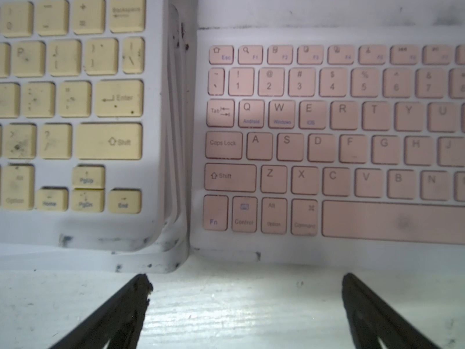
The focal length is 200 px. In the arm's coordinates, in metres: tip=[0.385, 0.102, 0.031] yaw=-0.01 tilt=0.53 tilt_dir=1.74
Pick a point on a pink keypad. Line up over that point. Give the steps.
Pink keypad: at (359, 145)
Where the gripper would land: (249, 266)
Error right in the picture ≈ 0.062 m
Error up in the picture ≈ 0.067 m
Picture right, in the arm's axes = (cos(yaw), sin(yaw)) = (cos(-0.01), sin(-0.01)) = (1.000, -0.010)
Picture up, in the arm's axes = (-sin(yaw), cos(yaw)) = (0.010, 1.000)
Move = error right × picture right + error up × picture up = 0.062 × (1.000, -0.010) + 0.067 × (0.010, 1.000) = (0.063, 0.066) m
Target = tip + move = (0.385, 0.102) + (0.063, 0.066) = (0.448, 0.168) m
Distance to move = √(0.063² + 0.066²) = 0.091 m
Lined up before the move (within 0.02 m)? 0.091 ≥ 0.02, so no
